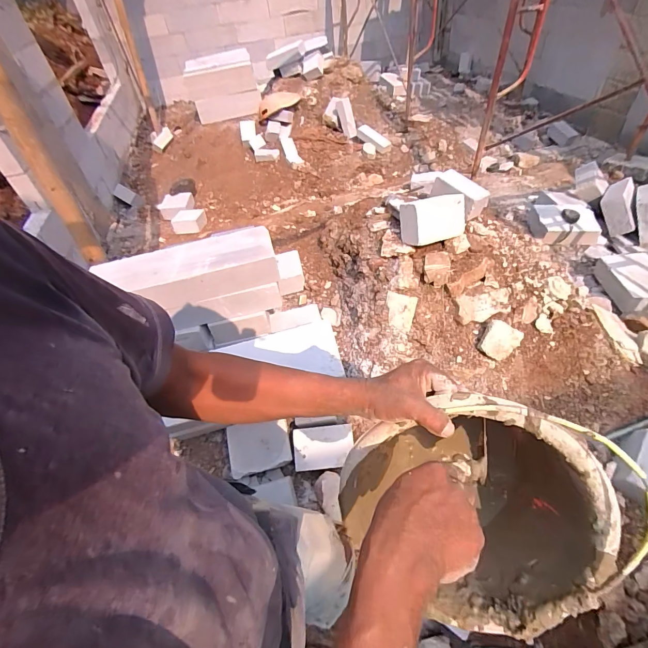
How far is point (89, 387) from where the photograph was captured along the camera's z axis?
0.227 m

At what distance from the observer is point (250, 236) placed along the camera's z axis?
1.313 m

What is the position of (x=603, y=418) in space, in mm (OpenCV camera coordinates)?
(1013, 341, 1327)

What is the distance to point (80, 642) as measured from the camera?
172 millimetres

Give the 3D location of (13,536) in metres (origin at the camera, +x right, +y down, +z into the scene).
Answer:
(-0.135, 0.092, 0.159)

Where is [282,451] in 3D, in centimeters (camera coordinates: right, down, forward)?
(-14.1, 43.8, 126.2)

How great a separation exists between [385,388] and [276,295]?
91.4cm

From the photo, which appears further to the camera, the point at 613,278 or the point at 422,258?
the point at 613,278

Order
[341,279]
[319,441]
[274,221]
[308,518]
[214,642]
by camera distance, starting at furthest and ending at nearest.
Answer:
1. [274,221]
2. [341,279]
3. [319,441]
4. [308,518]
5. [214,642]

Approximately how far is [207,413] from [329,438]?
912mm

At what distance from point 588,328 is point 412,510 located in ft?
4.628

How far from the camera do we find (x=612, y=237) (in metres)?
2.178

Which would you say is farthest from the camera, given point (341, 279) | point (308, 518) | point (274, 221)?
point (274, 221)

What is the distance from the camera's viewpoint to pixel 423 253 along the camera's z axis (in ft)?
4.401

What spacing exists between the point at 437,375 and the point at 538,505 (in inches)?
10.89

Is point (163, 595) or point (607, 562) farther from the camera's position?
point (607, 562)

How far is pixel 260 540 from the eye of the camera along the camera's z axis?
389 millimetres

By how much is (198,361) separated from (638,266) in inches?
83.72

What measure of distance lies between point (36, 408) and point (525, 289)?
152.1 centimetres

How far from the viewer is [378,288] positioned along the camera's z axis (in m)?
1.402

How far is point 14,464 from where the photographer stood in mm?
168

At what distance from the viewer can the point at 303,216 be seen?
2.709 meters

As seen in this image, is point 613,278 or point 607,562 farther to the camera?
point 613,278
